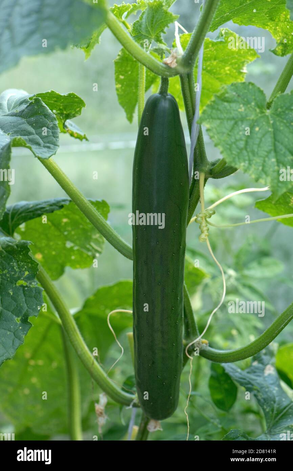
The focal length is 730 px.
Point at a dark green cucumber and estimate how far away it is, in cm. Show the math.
Location: (160, 255)
Edges: (158, 417), (160, 95)
Size in the image = sqrt((160 - 158)^2 + (417 - 95)^2) = 322 px
True size ≈ 28.9 cm
Depth = focal length * true size / size in the image = 730 * 28.9 / 322 = 65.5 cm
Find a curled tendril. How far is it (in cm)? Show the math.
Location: (203, 223)
Edges: (202, 241), (206, 209)
Size in the image = sqrt((206 - 202)^2 + (241 - 209)^2) = 32 px
True size ≈ 3.0 cm
Depth = focal length * true size / size in the image = 730 * 3.0 / 32 = 68.4 cm
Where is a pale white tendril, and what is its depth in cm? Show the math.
Location: (216, 308)
Edges: (192, 359), (208, 239)
Size in the image = sqrt((208 - 192)^2 + (359 - 239)^2) = 121 px
True size ≈ 11.3 cm
Depth = focal length * true size / size in the image = 730 * 11.3 / 121 = 68.2 cm
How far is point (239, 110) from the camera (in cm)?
59.6
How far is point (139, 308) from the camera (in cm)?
67.2
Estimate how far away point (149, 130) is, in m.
0.634
